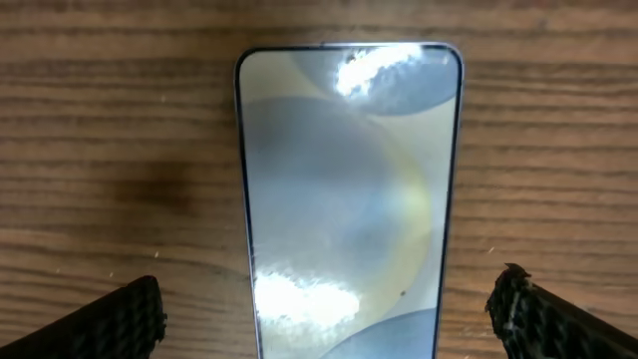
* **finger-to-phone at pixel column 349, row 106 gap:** 63 millimetres
